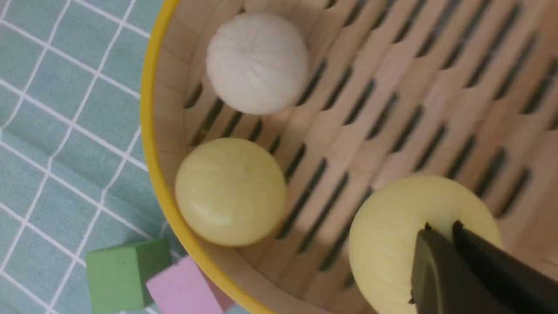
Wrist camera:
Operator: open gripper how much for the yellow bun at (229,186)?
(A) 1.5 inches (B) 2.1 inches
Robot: B
